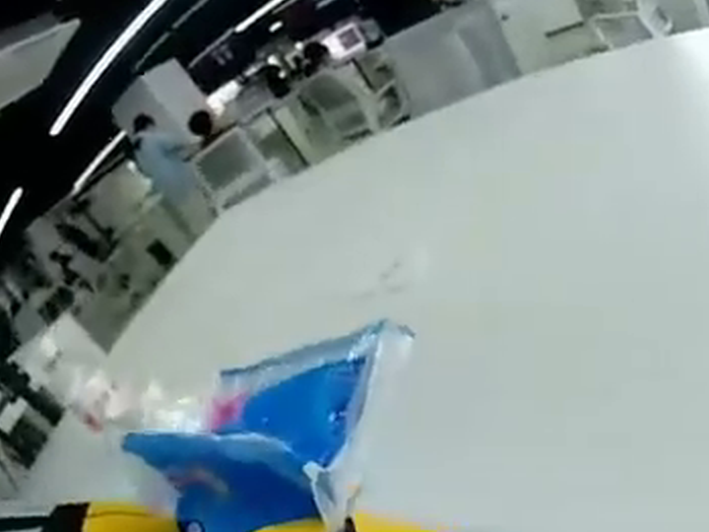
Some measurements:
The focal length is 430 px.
in the picture how much farther away the surface at (541, 27) is than the surface at (183, 348)
[cm] No need to be exact. Digits only.
258
How far does the camera sit from the surface at (547, 362), in cm? No need to be exact. Digits only.
26
Need to know if the surface at (216, 488) is further from the camera than the surface at (590, 289). Write 1 for yes and 0 for no.
0
